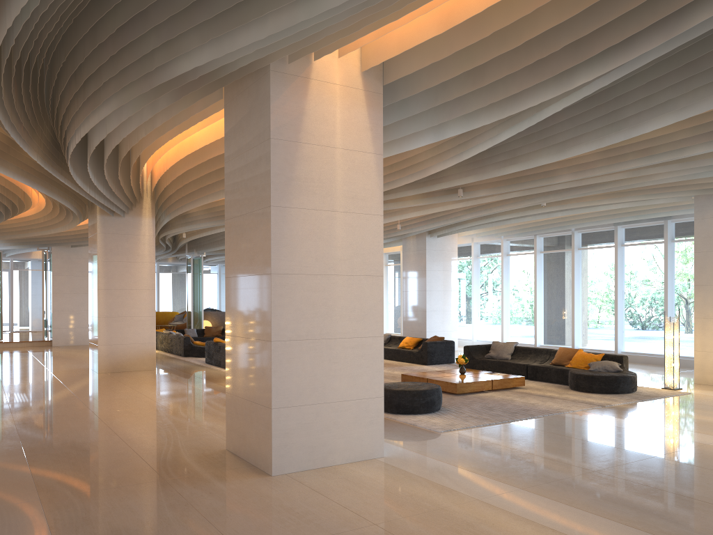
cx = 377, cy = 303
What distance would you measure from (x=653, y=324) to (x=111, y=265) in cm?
1303

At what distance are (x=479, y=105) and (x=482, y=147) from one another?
5.01 ft

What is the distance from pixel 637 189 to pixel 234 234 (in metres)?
8.29

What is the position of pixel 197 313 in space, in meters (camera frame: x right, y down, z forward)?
(-7.43, 0.41, 25.42)

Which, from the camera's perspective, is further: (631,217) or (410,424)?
(631,217)

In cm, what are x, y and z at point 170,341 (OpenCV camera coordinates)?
(-620, 115, 1845)

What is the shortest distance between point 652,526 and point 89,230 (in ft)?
45.5

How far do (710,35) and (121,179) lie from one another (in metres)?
9.67

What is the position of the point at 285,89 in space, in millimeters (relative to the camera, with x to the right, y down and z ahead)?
(-867, -1996, 5771)

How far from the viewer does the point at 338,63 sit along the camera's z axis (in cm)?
608

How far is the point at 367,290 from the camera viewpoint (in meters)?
6.28

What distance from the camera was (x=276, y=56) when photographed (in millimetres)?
5462

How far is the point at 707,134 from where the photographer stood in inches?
303

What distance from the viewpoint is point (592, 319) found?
16.9 meters

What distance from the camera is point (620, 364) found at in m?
11.3

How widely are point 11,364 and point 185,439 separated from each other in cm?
1100

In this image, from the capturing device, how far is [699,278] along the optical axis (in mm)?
11696

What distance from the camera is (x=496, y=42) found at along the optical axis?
17.7 feet

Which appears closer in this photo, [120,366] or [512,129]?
[512,129]

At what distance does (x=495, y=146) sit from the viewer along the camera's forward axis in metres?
8.93

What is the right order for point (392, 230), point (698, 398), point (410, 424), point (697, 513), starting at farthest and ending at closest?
point (392, 230) > point (698, 398) > point (410, 424) > point (697, 513)

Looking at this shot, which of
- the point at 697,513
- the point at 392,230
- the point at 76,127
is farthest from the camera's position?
the point at 392,230

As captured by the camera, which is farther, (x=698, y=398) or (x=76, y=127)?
(x=698, y=398)
